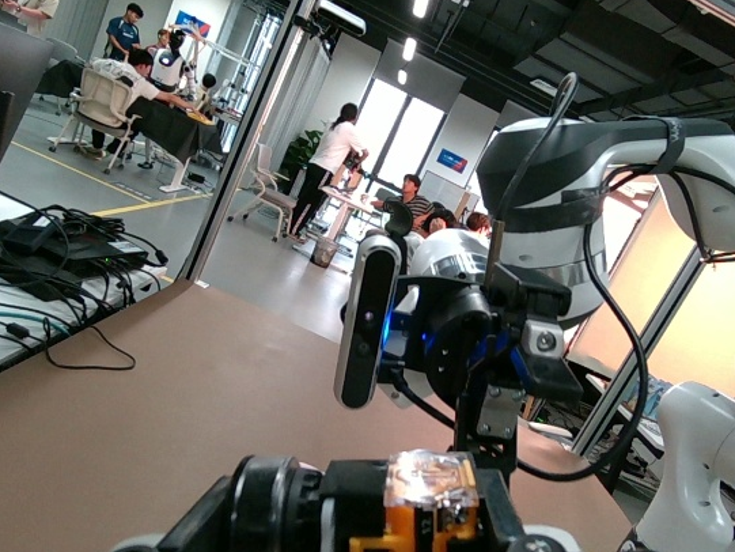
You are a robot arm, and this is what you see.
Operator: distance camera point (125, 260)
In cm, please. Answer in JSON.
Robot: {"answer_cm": 129.5}
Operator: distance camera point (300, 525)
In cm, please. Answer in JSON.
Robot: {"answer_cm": 13.1}
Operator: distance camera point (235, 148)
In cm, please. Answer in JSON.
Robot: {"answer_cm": 133.6}
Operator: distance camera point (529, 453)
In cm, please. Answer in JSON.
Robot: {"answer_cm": 133.3}
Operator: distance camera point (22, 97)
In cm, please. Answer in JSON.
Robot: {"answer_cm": 107.9}
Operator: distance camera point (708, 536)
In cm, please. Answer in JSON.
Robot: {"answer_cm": 71.5}
